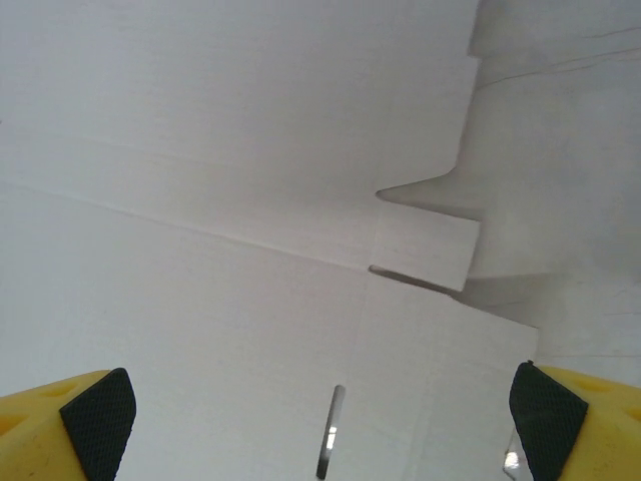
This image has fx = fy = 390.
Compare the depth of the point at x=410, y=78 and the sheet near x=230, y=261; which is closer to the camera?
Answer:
the point at x=410, y=78
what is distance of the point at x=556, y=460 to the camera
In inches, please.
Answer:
3.0 in
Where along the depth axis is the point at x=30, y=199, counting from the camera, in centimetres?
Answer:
19.4 cm
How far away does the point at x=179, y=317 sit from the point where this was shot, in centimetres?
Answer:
17.3 cm
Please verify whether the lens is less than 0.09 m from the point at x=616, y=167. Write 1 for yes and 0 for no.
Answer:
0
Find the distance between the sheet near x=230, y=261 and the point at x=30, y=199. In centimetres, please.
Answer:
11.6 cm
